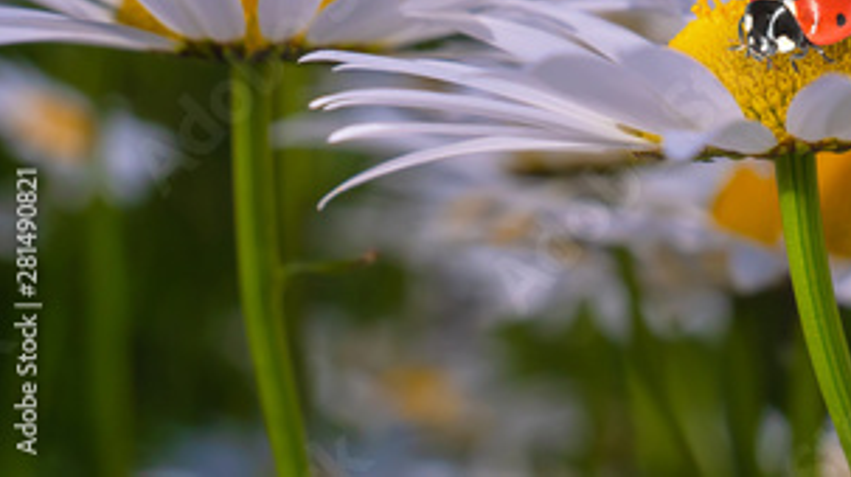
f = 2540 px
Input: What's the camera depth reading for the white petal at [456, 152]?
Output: 13.6 cm
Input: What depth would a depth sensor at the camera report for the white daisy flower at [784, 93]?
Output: 14.4 cm
